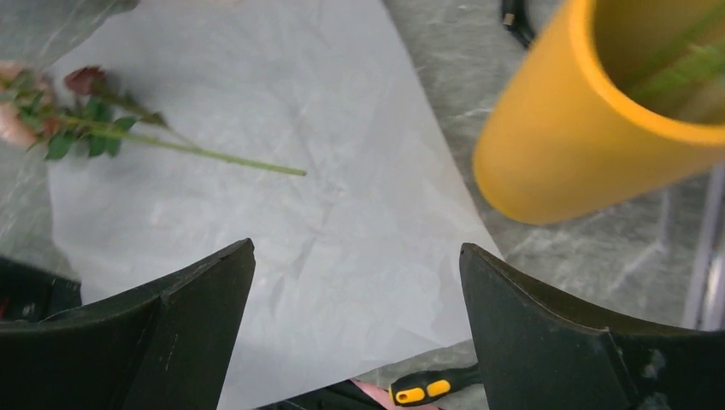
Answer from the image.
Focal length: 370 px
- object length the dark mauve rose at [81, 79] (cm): 5.0
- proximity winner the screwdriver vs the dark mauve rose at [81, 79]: screwdriver
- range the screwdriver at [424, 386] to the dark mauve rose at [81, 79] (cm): 57.5
